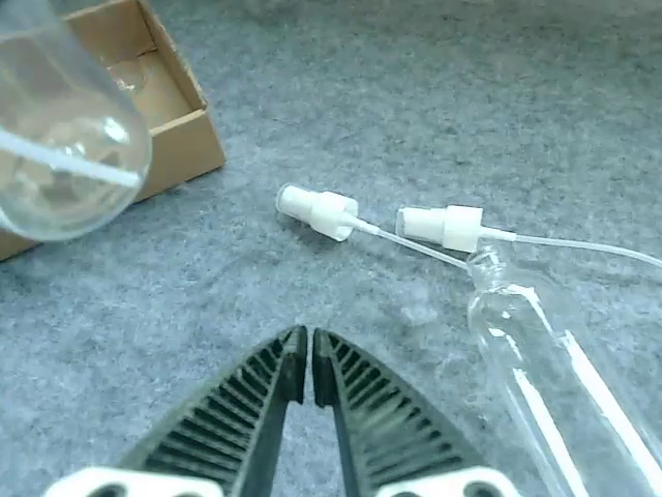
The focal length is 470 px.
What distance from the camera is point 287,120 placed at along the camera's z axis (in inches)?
11.99

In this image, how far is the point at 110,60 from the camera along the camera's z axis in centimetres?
33.6

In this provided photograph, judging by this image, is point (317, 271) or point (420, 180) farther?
point (420, 180)

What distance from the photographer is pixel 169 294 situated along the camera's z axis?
0.238 metres

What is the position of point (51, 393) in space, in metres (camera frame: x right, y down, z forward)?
(-0.133, 0.066, 0.213)

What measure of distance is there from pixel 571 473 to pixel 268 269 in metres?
0.161

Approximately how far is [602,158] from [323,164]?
161 mm

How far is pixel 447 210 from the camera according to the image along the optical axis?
0.232 m

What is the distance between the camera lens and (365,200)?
26.4cm

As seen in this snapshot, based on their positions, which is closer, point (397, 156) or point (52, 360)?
point (52, 360)

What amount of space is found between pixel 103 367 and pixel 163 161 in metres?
0.111

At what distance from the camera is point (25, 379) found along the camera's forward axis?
0.218 meters

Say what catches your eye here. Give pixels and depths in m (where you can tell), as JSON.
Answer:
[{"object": "uncapped bottle", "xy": [537, 363], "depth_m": 0.206}, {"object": "carpet", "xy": [309, 346]}]

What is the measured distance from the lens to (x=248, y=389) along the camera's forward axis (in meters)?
0.101

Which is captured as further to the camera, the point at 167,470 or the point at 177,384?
the point at 177,384

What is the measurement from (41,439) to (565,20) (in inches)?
16.12

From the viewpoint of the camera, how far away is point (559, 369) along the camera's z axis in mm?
204

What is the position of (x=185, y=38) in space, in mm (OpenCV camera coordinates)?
(-122, -163, 363)
